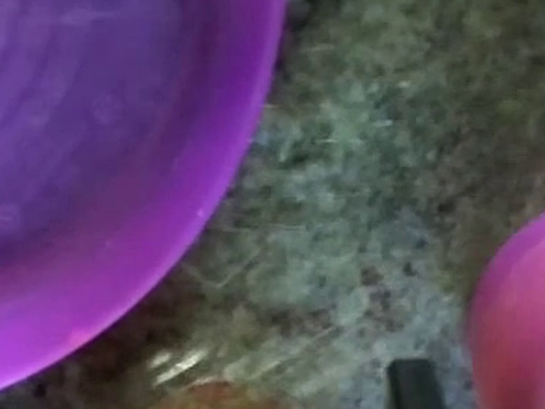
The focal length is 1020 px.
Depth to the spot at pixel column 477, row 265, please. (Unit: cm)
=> The camera is 22.8 centimeters from the spot at pixel column 477, row 265.
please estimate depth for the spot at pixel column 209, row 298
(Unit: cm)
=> The depth is 22.7 centimeters.
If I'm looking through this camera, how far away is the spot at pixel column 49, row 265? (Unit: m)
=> Approximately 0.216 meters.
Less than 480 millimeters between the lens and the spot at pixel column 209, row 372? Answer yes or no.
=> yes
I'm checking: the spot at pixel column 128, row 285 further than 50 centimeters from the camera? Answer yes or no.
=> no
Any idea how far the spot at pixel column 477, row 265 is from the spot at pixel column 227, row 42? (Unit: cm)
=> It's about 7.5 centimeters.
